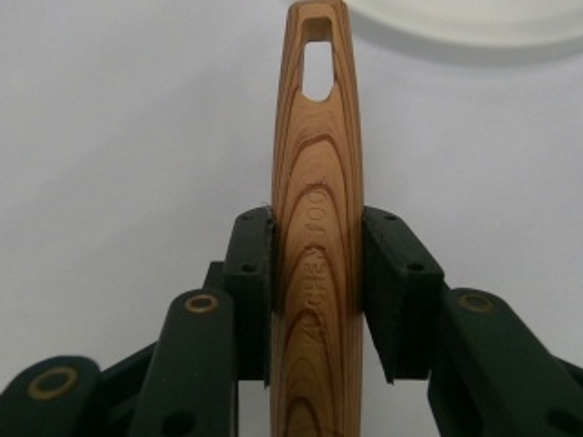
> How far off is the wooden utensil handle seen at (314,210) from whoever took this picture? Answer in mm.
Around 92 millimetres
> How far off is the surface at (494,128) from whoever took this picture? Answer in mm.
Around 152 millimetres
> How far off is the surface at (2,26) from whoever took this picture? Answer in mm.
Around 156 millimetres
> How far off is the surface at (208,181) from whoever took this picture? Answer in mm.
Around 146 millimetres
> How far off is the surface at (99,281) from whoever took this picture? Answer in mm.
Around 137 millimetres
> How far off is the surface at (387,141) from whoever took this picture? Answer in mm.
Around 150 millimetres
